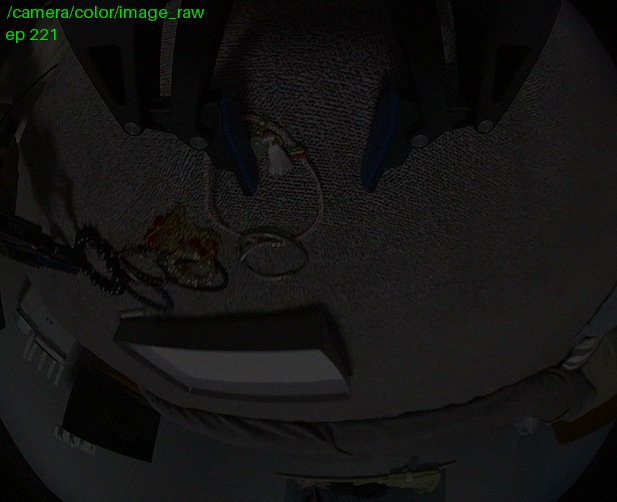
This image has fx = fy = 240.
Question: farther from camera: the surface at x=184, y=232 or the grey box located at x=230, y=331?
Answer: The grey box located at x=230, y=331.

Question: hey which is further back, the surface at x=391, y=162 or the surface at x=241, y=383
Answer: The surface at x=241, y=383.

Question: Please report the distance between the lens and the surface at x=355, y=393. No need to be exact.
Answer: 0.36 m.

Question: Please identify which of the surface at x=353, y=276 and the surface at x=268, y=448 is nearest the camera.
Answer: The surface at x=353, y=276.

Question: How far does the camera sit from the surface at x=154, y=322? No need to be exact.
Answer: 0.22 m.

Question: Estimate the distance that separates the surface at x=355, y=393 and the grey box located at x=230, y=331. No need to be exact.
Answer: 0.30 m.

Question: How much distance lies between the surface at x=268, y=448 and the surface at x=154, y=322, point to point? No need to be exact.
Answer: 0.68 m.

